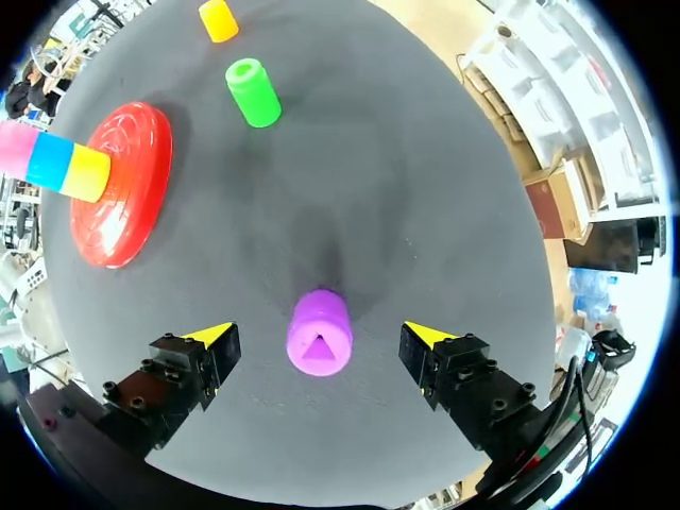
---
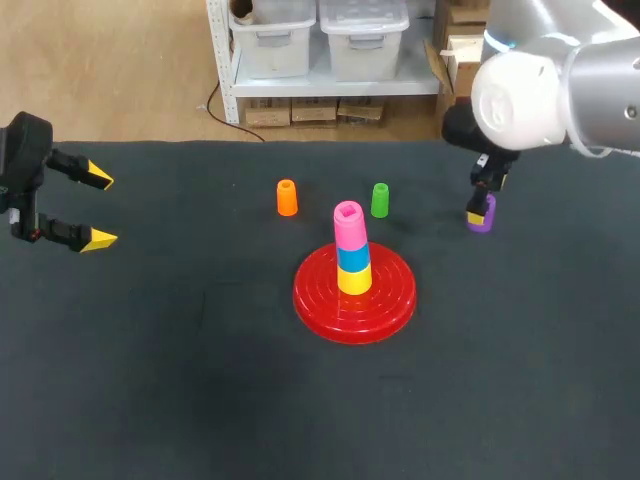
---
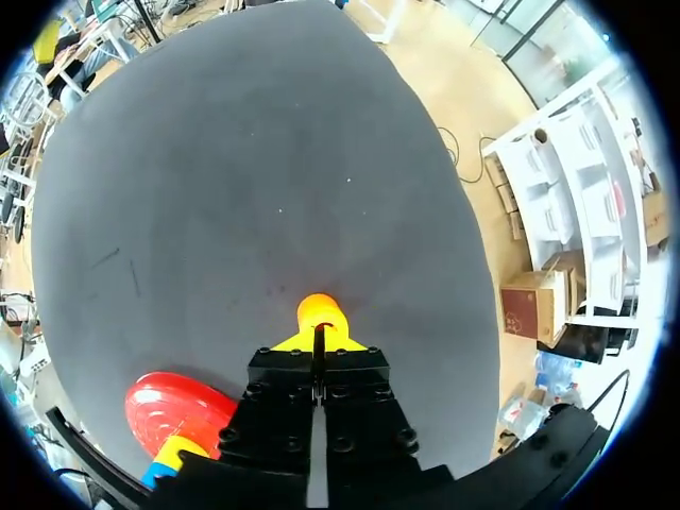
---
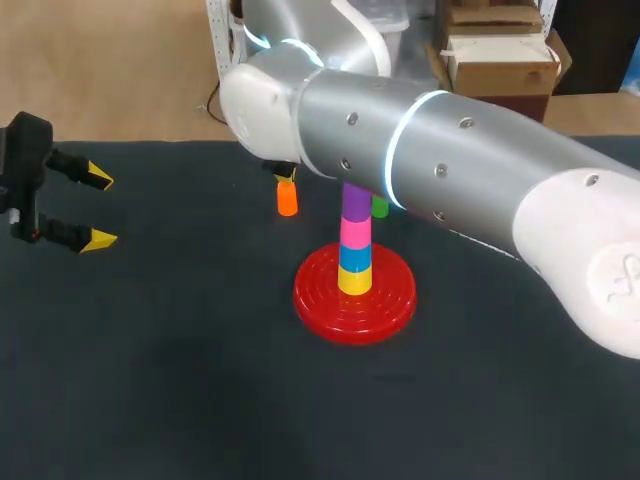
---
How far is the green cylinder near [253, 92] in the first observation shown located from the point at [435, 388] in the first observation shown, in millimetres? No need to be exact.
180
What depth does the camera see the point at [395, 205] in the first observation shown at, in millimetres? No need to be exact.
145
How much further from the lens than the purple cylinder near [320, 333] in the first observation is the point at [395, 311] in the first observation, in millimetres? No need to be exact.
55
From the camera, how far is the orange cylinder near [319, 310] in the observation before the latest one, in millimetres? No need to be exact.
124
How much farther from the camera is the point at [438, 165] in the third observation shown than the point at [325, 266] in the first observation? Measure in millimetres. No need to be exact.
34
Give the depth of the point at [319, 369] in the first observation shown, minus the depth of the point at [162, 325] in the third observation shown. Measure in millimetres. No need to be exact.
-57
